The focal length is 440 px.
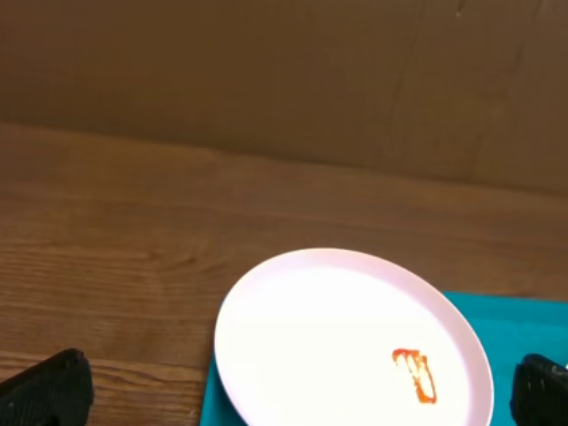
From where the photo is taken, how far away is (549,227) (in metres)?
0.519

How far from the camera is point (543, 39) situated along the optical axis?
528mm

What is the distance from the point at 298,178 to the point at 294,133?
0.082m

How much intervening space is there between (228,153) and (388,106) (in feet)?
0.724

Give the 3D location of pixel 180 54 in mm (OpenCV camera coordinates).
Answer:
(-127, -196, 547)

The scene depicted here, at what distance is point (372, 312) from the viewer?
0.334 meters

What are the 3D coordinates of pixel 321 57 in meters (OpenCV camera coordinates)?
(0.047, -0.194, 0.543)

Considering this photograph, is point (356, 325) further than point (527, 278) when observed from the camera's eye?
No

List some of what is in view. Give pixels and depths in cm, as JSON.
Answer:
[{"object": "smeared white plate", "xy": [341, 346], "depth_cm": 30.6}]

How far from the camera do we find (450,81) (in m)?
0.557

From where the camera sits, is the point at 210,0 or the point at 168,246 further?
the point at 210,0

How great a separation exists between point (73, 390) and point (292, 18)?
0.510m

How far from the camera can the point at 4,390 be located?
7.4 cm

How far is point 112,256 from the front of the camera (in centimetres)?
37.3

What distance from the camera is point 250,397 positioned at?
25.9cm

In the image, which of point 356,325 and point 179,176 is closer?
point 356,325

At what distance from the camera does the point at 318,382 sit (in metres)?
0.278

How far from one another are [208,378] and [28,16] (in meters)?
0.493
